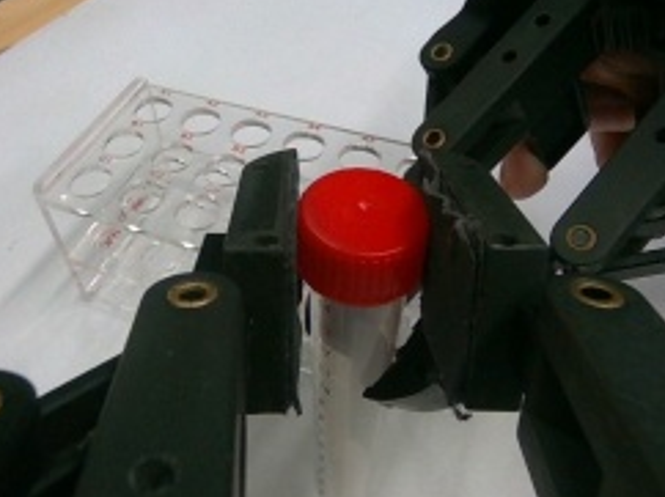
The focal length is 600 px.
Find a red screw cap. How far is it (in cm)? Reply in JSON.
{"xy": [361, 207], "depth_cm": 8.5}
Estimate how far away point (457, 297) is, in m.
0.075
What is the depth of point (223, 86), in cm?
39.5
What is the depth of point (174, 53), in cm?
42.4
